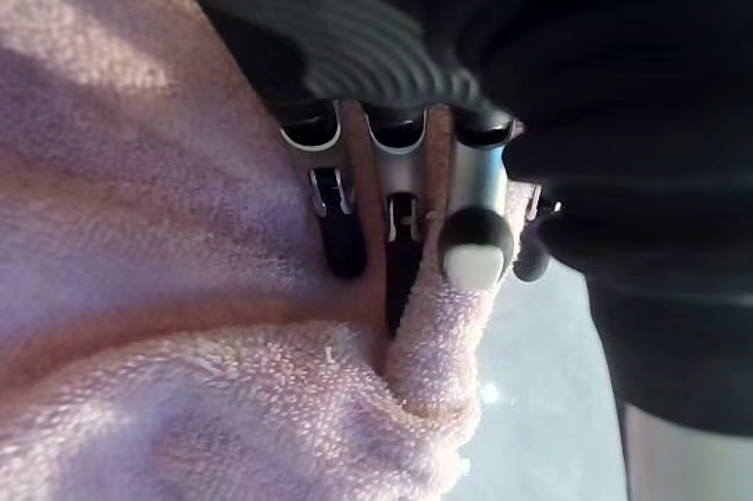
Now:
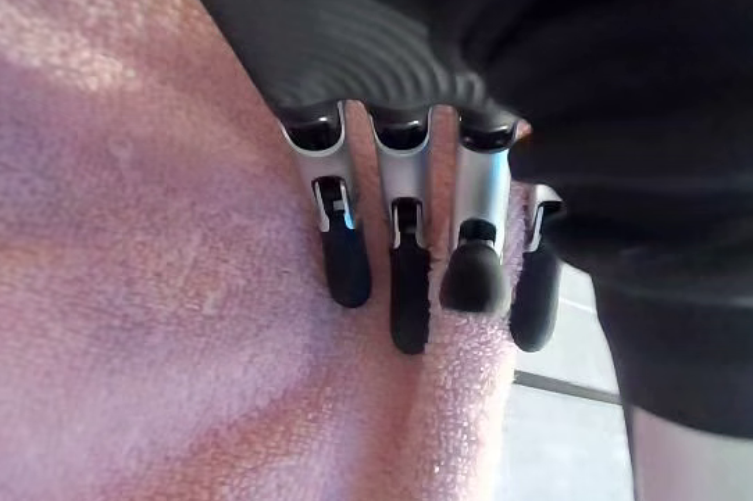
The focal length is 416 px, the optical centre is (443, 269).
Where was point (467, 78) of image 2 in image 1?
on the gripper
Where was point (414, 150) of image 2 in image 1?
on the gripper
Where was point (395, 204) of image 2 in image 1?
on the gripper
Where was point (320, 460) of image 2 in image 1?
hidden
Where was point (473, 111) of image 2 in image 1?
on the gripper
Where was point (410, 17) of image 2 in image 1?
on the gripper
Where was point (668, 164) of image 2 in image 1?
on the gripper
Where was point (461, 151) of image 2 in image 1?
on the gripper
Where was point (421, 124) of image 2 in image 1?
on the gripper
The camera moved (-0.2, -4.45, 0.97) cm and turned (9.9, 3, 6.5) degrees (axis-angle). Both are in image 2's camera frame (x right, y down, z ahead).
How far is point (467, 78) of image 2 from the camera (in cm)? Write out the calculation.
In image 1: it moves with the camera, so can't triangulate
Depth by eye ≈ 7.5 cm
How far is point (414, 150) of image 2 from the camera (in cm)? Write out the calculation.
In image 1: it moves with the camera, so can't triangulate
Depth by eye ≈ 10.9 cm
